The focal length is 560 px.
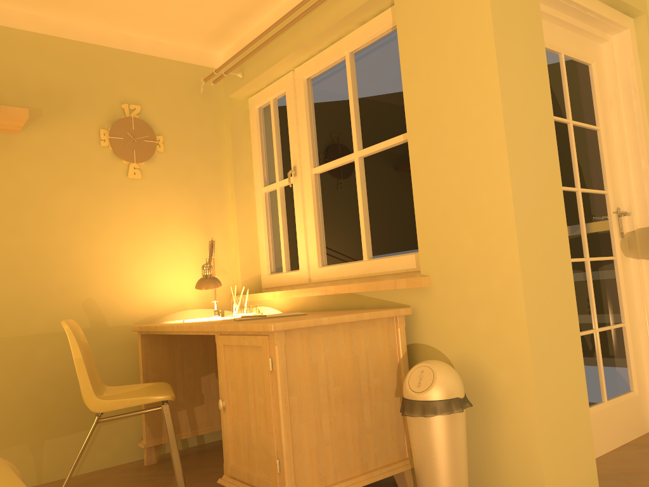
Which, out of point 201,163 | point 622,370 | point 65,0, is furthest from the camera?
point 201,163

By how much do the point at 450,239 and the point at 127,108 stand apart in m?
2.06

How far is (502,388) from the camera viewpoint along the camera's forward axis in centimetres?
200

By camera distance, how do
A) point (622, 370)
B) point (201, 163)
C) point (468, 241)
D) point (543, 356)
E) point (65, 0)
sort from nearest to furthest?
point (543, 356) → point (468, 241) → point (622, 370) → point (65, 0) → point (201, 163)

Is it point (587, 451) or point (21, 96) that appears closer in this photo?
point (587, 451)

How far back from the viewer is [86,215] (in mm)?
3011

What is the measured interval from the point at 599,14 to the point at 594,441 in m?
1.99

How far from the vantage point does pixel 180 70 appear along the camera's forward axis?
3455 mm

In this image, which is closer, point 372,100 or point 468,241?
point 468,241

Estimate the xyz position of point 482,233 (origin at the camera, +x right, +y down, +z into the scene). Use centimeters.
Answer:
(58, -4, 206)

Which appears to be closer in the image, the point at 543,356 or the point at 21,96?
the point at 543,356

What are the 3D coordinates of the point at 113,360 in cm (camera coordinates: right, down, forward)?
(-113, 63, 300)

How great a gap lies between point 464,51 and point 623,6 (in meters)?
1.26

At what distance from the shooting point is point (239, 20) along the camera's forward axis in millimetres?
3224

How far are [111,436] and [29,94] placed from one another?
1.83 m

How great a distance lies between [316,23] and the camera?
9.32ft

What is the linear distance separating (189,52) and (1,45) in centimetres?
105

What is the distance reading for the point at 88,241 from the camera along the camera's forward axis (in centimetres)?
300

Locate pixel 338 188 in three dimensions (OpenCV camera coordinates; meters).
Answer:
(0.07, -0.29, 2.96)

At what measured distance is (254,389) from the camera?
203 cm

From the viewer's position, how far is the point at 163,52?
11.2ft

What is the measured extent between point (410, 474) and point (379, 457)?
6.5 inches

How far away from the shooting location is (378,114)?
2.71 m
